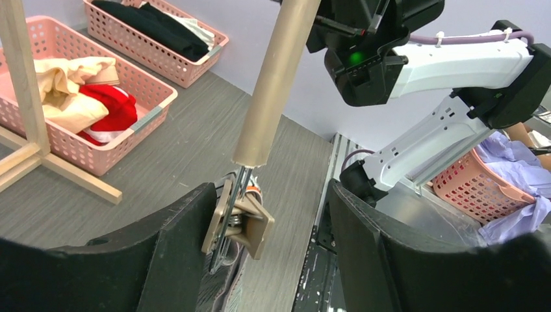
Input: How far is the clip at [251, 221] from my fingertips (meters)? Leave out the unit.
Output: 0.03
